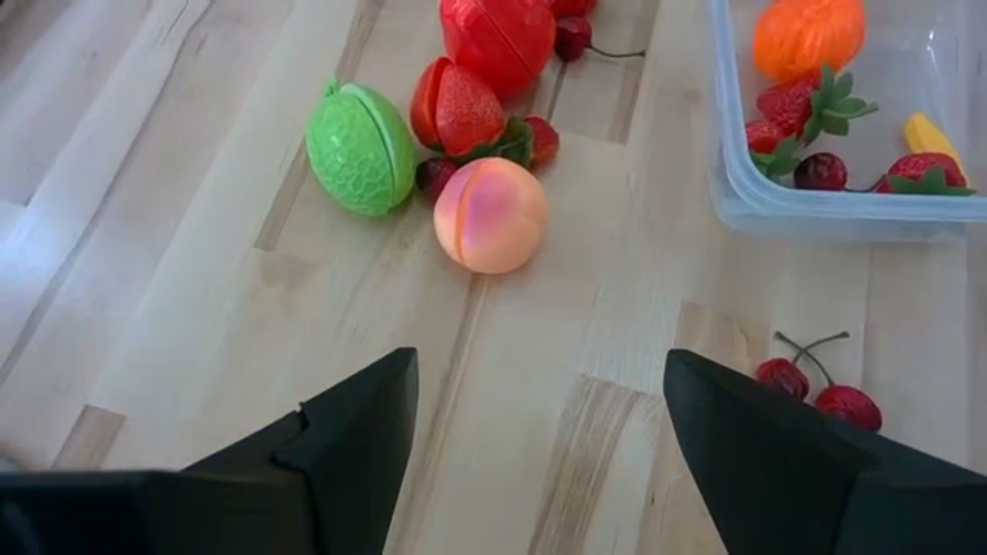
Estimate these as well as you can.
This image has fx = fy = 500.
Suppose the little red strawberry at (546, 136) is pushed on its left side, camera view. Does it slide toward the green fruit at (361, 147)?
no
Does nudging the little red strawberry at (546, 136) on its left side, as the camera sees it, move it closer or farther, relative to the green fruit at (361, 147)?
farther
